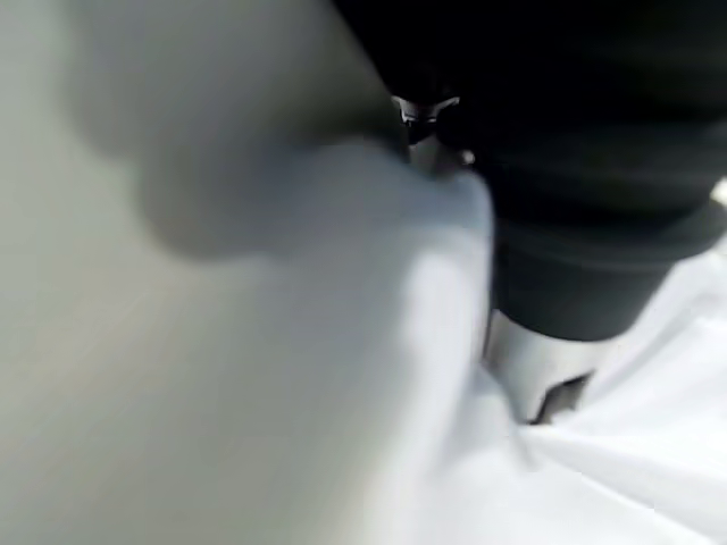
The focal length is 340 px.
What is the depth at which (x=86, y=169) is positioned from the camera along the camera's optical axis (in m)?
0.062

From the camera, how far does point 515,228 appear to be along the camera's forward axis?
0.072 metres

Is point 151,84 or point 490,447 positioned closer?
point 151,84

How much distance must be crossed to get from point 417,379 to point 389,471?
19mm

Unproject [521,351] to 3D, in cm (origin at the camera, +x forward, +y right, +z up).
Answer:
(9.2, 4.0, -1.8)

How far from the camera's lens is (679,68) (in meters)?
0.078

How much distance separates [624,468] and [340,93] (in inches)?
5.27

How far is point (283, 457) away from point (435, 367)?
35 mm

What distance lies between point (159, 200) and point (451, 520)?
94mm

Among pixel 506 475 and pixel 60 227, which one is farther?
pixel 506 475

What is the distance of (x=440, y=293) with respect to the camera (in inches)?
2.80

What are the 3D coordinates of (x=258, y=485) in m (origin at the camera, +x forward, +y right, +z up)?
(0.065, -0.022, -0.038)

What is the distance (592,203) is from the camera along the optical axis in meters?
0.062

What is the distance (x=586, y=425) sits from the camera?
111mm

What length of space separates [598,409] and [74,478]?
14.5cm

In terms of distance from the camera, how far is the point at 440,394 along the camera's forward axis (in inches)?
2.91

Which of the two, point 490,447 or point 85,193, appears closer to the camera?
point 85,193

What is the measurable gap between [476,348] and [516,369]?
0.065 feet

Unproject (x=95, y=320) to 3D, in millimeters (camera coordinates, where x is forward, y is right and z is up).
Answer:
(69, -56, -7)

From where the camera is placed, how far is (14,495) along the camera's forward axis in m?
0.063

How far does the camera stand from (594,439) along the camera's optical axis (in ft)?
0.355
